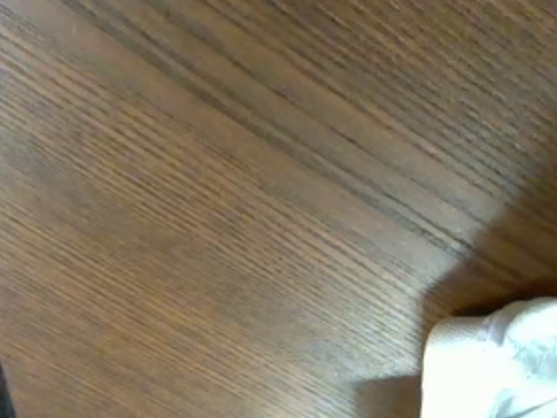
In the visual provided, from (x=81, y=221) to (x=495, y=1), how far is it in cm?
11.8

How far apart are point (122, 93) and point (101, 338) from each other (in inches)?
3.14

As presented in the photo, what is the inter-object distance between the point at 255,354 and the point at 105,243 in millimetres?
53

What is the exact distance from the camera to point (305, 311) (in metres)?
0.18

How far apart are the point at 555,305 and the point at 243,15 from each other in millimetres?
102

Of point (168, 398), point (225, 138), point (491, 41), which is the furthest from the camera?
point (168, 398)

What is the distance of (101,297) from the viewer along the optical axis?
0.633ft

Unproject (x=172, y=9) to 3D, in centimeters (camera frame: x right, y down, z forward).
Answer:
(-2.3, -4.4, 14.4)

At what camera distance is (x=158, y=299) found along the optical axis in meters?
0.19

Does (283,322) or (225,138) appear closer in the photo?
(225,138)

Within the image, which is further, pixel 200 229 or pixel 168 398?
pixel 168 398

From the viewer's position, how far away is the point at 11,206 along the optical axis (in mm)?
181

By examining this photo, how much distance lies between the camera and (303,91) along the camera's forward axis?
0.15 m

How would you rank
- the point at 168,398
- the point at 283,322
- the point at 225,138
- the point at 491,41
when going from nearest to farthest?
the point at 491,41, the point at 225,138, the point at 283,322, the point at 168,398

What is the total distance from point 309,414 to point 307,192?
7.8 cm

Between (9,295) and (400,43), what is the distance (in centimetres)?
13.4

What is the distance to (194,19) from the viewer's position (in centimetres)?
14.5

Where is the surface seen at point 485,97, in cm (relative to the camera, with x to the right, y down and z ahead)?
(4.7, -2.5, 14.3)

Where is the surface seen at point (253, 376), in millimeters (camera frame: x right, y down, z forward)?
(-7, 49, 200)

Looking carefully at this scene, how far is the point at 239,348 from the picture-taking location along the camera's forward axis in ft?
0.64

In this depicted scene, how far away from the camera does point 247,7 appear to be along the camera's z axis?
14.1cm

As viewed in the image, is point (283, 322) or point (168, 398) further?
point (168, 398)

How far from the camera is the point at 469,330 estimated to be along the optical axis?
6.74 inches
